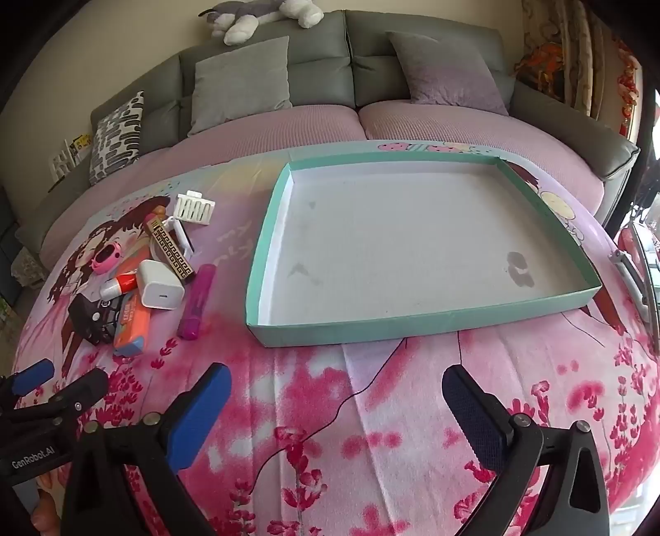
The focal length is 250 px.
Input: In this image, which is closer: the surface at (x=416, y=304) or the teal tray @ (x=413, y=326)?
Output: the teal tray @ (x=413, y=326)
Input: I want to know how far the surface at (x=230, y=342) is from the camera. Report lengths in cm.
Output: 17.4 cm
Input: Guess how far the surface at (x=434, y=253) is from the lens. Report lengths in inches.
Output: 8.1 in
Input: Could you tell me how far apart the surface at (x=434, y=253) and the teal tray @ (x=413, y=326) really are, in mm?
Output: 87 mm
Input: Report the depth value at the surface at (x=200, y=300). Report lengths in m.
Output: 0.198 m
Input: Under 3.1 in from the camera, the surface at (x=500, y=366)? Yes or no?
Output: no
